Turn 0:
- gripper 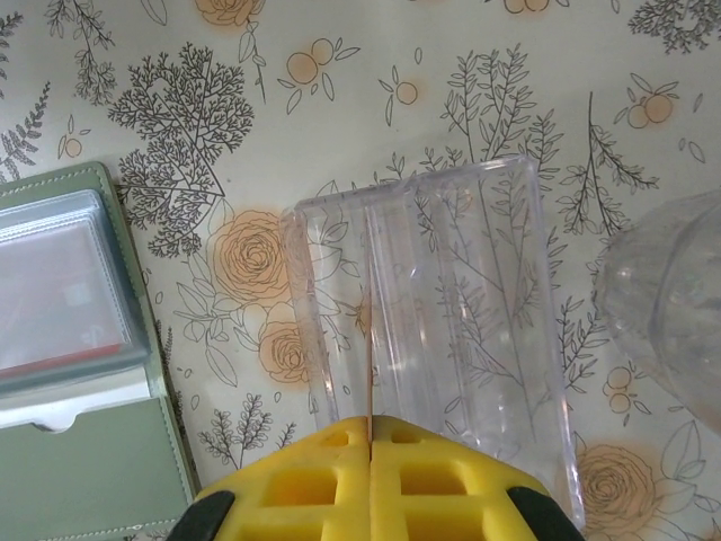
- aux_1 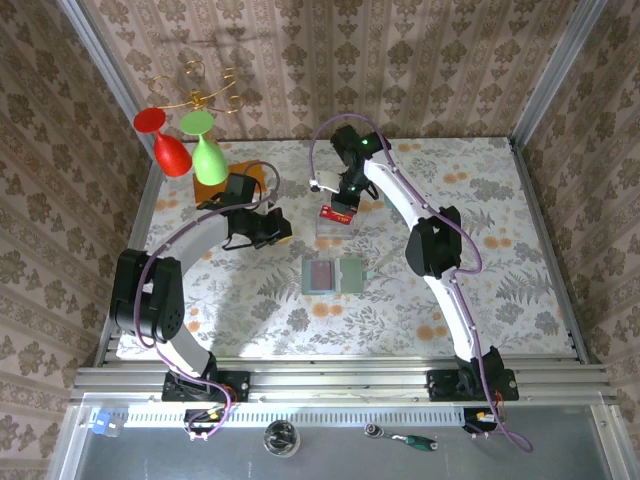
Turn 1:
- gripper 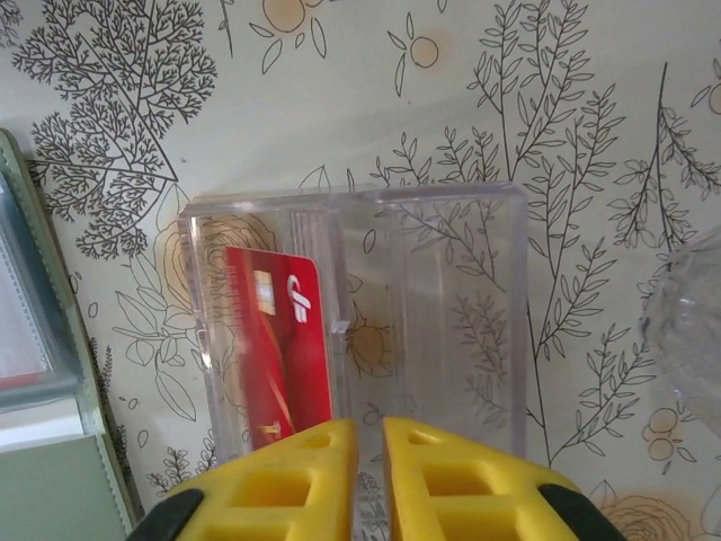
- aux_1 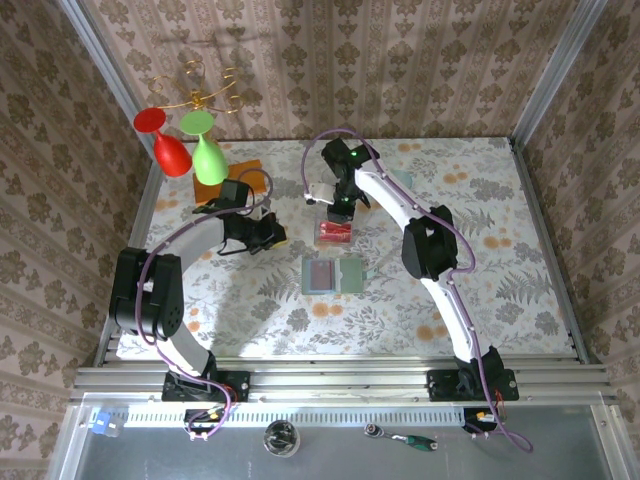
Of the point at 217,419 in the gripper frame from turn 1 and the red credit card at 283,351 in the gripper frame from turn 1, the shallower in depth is the red credit card at 283,351 in the gripper frame from turn 1.
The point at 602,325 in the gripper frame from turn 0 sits 17.4 centimetres from the camera.
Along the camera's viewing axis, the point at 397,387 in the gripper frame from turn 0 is 17.8 centimetres out.
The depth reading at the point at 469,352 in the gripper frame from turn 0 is 17.7 centimetres.
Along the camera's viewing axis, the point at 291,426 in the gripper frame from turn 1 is 12.2 centimetres out.
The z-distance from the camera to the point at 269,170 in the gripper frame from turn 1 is 13.4 centimetres.
